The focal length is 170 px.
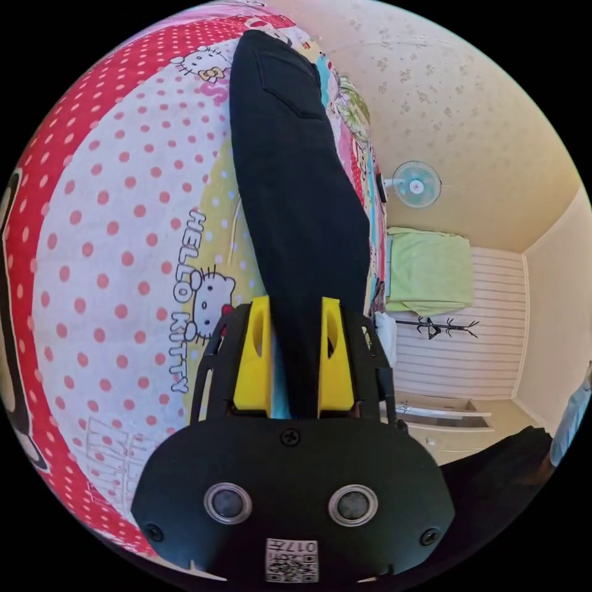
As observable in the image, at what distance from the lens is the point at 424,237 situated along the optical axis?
1384 mm

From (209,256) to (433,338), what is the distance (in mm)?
2088

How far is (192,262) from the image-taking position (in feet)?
0.39

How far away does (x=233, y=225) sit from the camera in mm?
151

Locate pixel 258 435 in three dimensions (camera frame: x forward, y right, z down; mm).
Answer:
(46, -13, 43)

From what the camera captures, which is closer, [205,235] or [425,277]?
[205,235]

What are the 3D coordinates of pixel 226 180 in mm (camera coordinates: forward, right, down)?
(133, -71, -115)

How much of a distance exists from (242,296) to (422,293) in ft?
5.62

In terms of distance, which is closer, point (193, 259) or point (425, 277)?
point (193, 259)

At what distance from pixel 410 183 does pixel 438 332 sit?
4.747 ft

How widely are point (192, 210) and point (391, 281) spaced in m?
1.70

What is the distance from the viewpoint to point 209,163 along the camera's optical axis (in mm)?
113

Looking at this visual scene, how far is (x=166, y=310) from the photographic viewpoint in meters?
0.10

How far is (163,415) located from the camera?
96 millimetres

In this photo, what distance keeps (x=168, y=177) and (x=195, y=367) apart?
6.15 inches

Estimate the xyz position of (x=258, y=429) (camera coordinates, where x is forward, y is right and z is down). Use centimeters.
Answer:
(4.7, -1.4, 4.2)

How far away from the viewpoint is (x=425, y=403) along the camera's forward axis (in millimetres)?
1476

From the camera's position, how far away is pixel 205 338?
13.8 cm

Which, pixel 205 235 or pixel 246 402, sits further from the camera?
pixel 205 235

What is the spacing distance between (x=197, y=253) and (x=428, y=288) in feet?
5.89

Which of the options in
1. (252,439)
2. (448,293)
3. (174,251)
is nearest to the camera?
(252,439)

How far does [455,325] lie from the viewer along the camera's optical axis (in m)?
1.38

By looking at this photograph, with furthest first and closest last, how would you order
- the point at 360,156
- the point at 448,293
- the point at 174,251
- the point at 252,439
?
1. the point at 448,293
2. the point at 360,156
3. the point at 174,251
4. the point at 252,439
